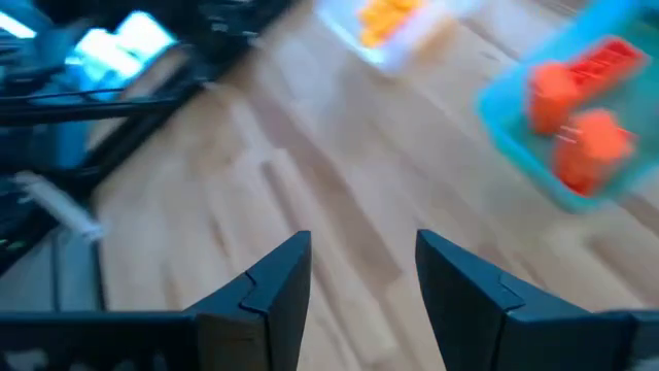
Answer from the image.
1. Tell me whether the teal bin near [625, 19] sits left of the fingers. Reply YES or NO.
NO
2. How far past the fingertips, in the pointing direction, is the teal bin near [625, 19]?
~238 millimeters
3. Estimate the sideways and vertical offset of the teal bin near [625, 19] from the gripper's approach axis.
249 millimeters right, then 92 millimeters up
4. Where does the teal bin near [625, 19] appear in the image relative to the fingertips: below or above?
above
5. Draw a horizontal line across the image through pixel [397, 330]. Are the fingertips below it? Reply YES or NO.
NO
